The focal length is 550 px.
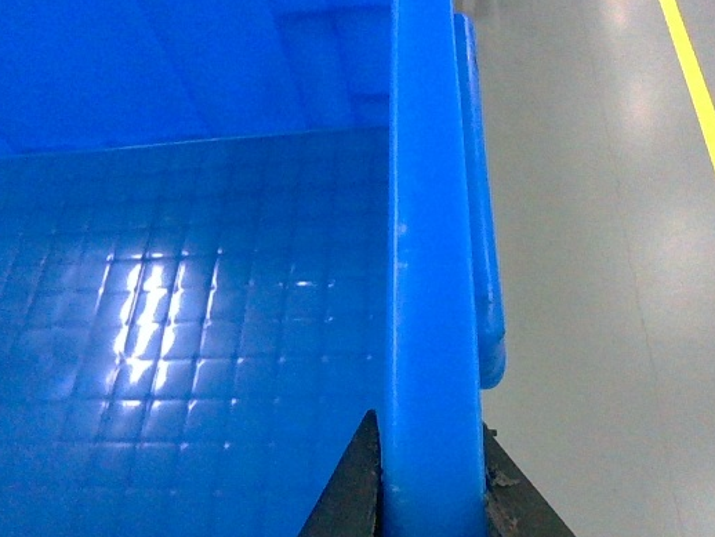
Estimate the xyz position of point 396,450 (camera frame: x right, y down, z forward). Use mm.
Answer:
(6, 27, 79)

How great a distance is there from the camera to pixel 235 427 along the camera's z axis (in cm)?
25.6

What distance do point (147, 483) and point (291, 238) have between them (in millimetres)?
139

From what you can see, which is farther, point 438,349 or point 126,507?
point 126,507

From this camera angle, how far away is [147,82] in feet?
1.00

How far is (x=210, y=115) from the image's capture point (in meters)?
0.32

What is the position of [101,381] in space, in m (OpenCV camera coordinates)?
(-0.129, 0.057, 0.278)

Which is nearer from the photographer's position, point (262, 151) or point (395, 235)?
point (395, 235)

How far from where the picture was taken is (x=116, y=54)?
29.0cm

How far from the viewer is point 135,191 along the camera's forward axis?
0.33 m

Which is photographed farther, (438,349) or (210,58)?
(210,58)

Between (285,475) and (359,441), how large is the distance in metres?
0.17

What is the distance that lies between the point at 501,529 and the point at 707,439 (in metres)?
1.28

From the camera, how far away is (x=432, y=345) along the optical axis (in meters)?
0.09

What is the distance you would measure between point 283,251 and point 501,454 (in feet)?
0.73

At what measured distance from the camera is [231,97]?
31.2cm

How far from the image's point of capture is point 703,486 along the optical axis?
105.1 centimetres

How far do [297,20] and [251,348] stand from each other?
0.525 feet

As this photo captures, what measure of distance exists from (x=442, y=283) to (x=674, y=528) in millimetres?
1209

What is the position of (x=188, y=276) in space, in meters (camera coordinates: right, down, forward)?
(-0.092, 0.005, 0.304)

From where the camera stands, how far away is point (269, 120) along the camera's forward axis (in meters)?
0.32
